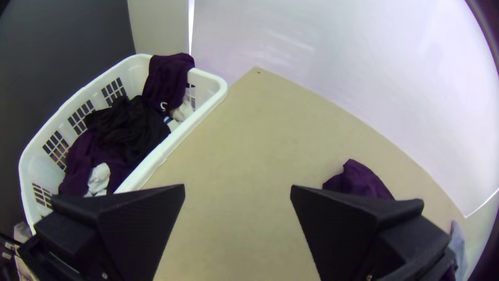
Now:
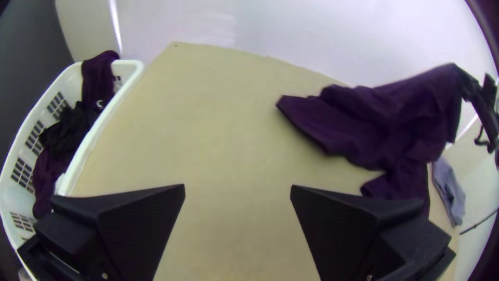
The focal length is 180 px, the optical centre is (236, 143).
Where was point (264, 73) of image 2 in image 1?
[340, 127]
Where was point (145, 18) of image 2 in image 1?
[224, 30]
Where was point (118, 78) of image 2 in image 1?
[191, 87]
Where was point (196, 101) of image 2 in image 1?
[281, 144]
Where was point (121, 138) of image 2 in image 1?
[199, 162]
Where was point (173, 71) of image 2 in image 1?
[257, 102]
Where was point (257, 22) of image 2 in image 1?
[336, 68]
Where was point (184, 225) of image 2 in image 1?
[254, 265]
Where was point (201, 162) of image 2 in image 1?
[280, 209]
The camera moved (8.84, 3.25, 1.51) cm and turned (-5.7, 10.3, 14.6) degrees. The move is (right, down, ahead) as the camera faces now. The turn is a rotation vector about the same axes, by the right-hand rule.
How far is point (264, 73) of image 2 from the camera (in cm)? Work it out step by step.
In image 1: (340, 127)
Lens distortion: too large to triangulate
Depth by eye ≈ 38.1 cm
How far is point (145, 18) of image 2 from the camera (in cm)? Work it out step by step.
In image 1: (224, 30)
Lens distortion: too large to triangulate
Depth by eye ≈ 48.3 cm
